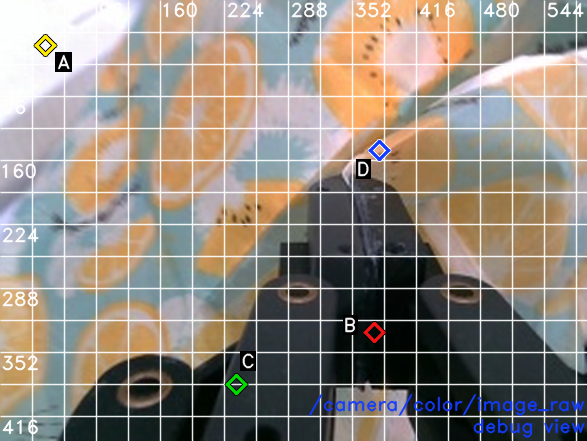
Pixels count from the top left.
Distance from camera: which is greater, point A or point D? Point A is the farther one.
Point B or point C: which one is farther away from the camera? Point B lies farther out.
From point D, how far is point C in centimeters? Somewhere around 8.1 centimetres.
